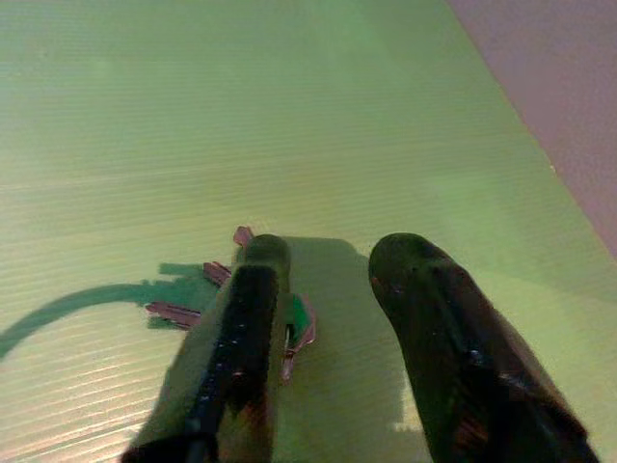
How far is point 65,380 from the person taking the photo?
0.111m

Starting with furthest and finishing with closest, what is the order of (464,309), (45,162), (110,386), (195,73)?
1. (195,73)
2. (45,162)
3. (110,386)
4. (464,309)

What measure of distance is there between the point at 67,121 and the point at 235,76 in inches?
2.81

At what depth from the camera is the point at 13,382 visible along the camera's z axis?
0.108 meters

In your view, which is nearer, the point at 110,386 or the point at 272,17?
the point at 110,386

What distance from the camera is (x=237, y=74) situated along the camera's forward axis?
0.580 feet

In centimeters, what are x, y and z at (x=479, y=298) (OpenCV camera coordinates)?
(3.1, 1.3, 7.0)

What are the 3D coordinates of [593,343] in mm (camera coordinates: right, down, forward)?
(120, 48, 162)

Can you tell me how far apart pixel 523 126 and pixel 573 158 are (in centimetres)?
3.2

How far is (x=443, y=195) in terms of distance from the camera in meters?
0.179

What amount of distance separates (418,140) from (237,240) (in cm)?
10.5

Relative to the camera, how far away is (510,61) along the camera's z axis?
0.727 feet

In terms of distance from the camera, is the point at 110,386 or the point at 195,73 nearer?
the point at 110,386

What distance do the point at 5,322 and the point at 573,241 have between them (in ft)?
0.757

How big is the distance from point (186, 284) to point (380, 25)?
0.177 meters

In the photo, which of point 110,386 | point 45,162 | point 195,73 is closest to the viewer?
point 110,386

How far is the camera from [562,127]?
0.655ft

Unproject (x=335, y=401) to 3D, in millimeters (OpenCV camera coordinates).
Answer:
(7, 47, 105)

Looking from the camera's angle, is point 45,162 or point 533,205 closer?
point 45,162

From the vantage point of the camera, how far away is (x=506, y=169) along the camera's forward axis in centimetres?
19.8

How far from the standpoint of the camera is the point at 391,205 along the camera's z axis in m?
0.168

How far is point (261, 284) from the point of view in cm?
7.5

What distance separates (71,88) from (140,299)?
0.093 meters
